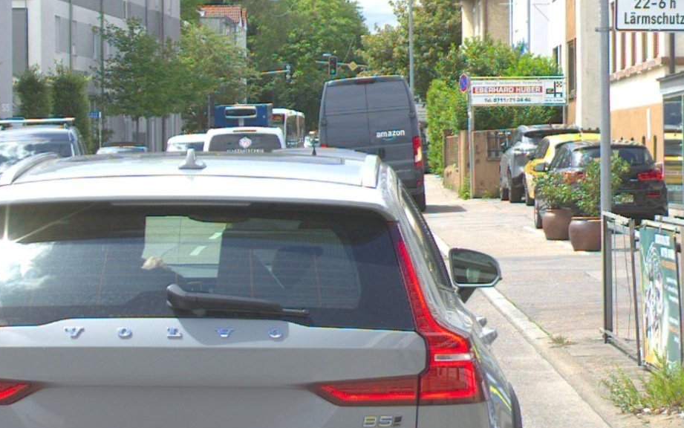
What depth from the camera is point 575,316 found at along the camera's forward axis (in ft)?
71.4

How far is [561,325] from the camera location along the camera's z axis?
2092cm

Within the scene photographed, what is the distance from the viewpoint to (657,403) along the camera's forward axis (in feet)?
45.1

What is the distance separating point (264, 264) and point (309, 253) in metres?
0.42

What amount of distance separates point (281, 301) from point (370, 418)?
5.62 ft

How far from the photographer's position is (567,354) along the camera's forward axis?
18.2m

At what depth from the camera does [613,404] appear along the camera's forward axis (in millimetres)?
14748

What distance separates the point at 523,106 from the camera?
65.3 m

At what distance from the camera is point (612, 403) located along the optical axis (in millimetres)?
14957

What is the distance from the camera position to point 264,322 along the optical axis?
781cm

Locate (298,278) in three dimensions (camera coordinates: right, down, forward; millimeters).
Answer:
(-141, 204, 8120)

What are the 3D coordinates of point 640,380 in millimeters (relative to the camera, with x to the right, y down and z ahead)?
(1885, 1043, 16054)

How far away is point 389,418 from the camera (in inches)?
248

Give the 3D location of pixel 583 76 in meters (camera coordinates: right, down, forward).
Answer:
(6.10, -3.46, 64.15)
